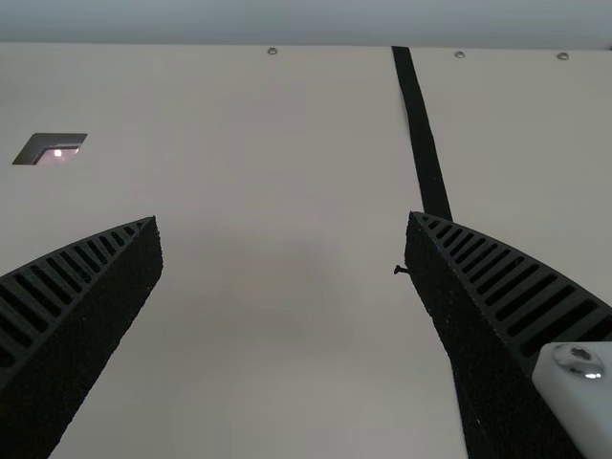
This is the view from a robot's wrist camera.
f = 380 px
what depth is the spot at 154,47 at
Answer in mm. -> about 532 millimeters
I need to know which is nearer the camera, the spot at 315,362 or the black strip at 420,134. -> the spot at 315,362
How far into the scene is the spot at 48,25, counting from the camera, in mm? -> about 565 millimeters
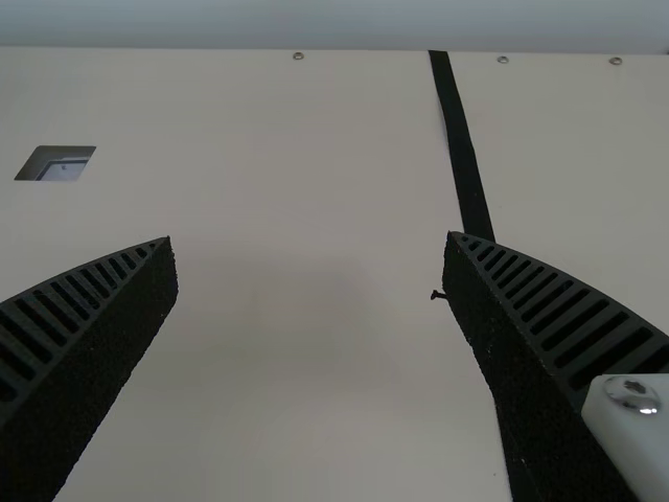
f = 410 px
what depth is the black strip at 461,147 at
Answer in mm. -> about 408 millimeters
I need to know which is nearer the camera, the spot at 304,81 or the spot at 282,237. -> the spot at 282,237
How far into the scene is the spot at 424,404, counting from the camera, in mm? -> about 261 millimeters
